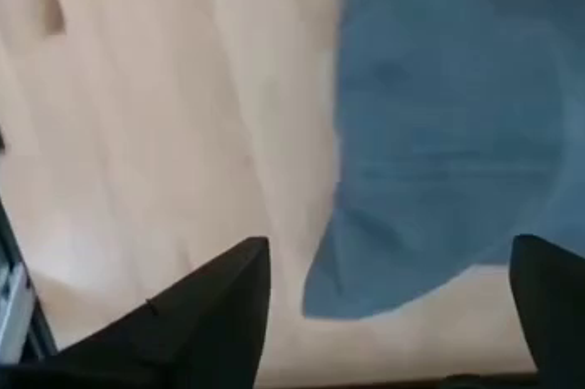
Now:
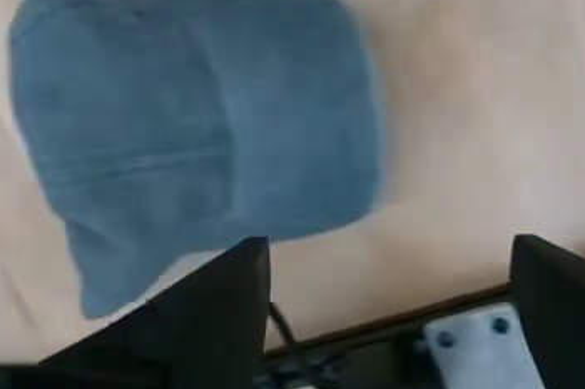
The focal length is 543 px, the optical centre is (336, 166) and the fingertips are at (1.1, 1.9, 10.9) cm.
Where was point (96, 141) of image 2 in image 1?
[416, 137]
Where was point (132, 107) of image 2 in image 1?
[471, 104]
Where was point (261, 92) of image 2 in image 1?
out of view
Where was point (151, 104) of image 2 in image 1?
[485, 107]
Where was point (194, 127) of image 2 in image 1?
[531, 141]
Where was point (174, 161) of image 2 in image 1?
[497, 171]
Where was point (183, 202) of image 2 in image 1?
[493, 213]
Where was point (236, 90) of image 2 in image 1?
[583, 107]
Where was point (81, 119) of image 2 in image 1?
[412, 108]
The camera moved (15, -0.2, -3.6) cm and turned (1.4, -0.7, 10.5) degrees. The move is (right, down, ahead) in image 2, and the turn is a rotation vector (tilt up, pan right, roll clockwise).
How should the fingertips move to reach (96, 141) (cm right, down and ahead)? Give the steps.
Match in image 1: (416, 137)
Lens distortion: small
With the camera's turn undone = (416, 137) rotated by (-1.4, 0.7, -10.5) degrees = (417, 135)
Shift in x = 417 - 96 = 321 px
Pixels from centre = 417 - 336 = 81 px
Depth = (focal length · move right - pixels from centre · move ahead) / shift = (543 · 15 - 81 · (-3.6)) / 321 = (8145 - (-291.6)) / 321 = 8436.6 / 321 = 26.3 cm
Right of the camera = (x - centre x) · depth / focal length = (96 - 336) · 26.3 / 543 = -11.6 cm
Down from the camera = (y - centre y) · depth / focal length = (141 - 166) · 26.3 / 543 = -1.2 cm
Offset = (right, down, depth) - fingertips = (-11.6, -1.2, 26.3) - (1.1, 1.9, 10.9) = (-12.7, -3.1, 15.4) cm
Would the fingertips close on that exact spot? no
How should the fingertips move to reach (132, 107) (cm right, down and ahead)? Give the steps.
Match in image 1: (471, 104)
Lens distortion: small
With the camera's turn undone = (471, 104) rotated by (-1.4, 0.7, -10.5) degrees = (465, 93)
Shift in x = 465 - 132 = 333 px
Pixels from centre = 465 - 336 = 129 px
Depth = (focal length · move right - pixels from centre · move ahead) / shift = (543 · 15 - 129 · (-3.6)) / 333 = (8145 - (-464.4)) / 333 = 8609.4 / 333 = 25.9 cm
Right of the camera = (x - centre x) · depth / focal length = (132 - 336) · 25.9 / 543 = -9.7 cm
Down from the camera = (y - centre y) · depth / focal length = (107 - 166) · 25.9 / 543 = -2.8 cm
Offset = (right, down, depth) - fingertips = (-9.7, -2.8, 25.9) - (1.1, 1.9, 10.9) = (-10.8, -4.7, 15.0) cm
Would the fingertips close on that exact spot? no
